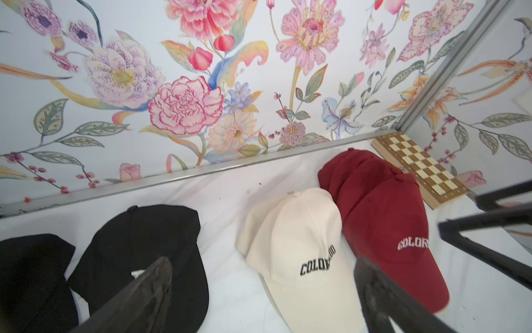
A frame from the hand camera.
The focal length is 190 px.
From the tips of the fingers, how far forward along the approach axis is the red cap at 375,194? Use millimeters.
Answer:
Roughly 232 mm.
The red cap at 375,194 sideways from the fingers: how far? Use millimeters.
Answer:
217 mm right.
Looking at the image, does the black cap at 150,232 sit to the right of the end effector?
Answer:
Nope
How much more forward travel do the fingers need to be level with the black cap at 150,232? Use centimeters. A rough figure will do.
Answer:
Looks like 16 cm.
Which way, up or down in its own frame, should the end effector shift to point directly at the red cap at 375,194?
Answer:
It's down in the gripper's frame.
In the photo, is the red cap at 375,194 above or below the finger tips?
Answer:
In the photo, the red cap at 375,194 is above the finger tips.
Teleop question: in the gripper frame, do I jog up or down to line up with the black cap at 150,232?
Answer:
It's down.
